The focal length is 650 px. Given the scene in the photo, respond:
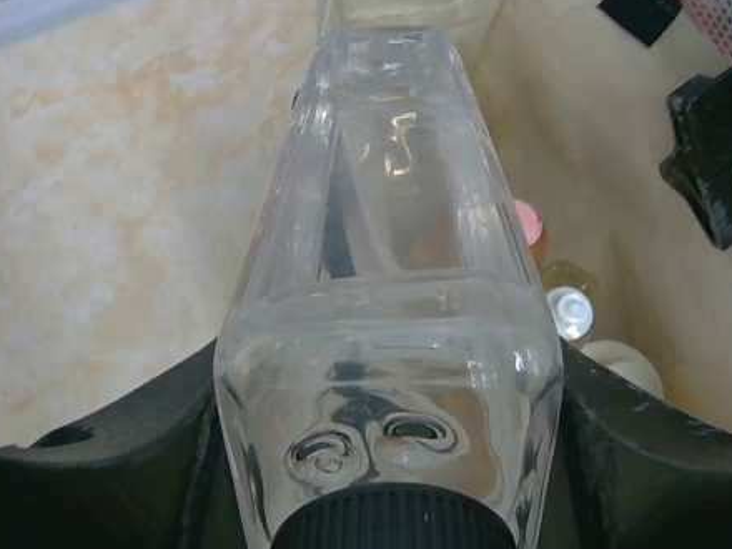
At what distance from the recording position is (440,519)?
0.080 metres

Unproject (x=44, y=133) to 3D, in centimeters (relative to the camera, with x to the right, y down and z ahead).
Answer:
(-28.4, -12.4, 57.5)

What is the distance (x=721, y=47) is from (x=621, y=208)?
0.876 ft

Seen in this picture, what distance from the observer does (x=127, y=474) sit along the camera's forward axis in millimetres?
66

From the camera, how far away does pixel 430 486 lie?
3.28 inches

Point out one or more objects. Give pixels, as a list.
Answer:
- clear bottle (383, 230)

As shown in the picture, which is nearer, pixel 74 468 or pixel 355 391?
pixel 74 468

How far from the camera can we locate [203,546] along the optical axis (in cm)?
9.2

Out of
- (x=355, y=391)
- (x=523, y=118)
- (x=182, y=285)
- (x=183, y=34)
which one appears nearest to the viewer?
(x=355, y=391)

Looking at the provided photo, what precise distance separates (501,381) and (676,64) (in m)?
0.315

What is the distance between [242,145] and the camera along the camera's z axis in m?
0.575

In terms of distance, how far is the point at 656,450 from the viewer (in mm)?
67

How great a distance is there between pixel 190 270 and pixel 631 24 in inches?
15.14

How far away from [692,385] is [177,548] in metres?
0.383

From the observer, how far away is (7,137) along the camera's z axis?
1.882 feet

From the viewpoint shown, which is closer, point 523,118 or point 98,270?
point 523,118

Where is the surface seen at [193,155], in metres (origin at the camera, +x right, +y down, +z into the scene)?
(-0.152, -0.105, 0.573)

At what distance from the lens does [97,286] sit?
1.799ft
